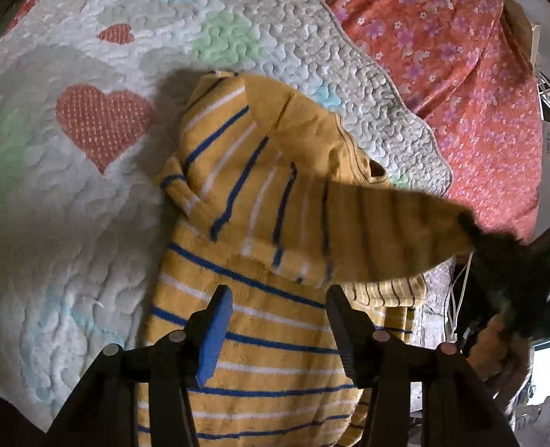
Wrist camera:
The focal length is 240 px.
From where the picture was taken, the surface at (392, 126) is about 13.9 inches away.
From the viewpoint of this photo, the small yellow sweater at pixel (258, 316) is 6.2 inches away.
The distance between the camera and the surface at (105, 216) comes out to 4.9 inches.
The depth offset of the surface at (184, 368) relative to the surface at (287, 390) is -3.5 inches.
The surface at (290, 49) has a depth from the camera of 10.1 inches.
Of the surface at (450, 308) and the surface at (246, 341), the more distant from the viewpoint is the surface at (450, 308).
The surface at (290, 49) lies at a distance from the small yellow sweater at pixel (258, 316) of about 12.8 inches.
